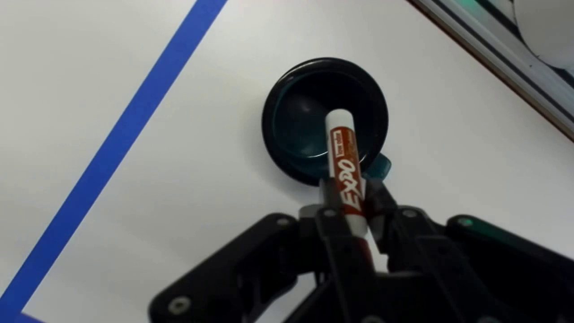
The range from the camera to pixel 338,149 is 19.4 cm.
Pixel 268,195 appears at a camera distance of 35.9 cm.
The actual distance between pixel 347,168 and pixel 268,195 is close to 18.6 cm.
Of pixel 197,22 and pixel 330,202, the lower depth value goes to pixel 330,202.
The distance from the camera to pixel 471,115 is 37.4 cm.
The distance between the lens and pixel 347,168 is 18.5 cm.
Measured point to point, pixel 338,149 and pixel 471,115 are 25.7 cm apart.
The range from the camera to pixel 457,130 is 37.5 cm.
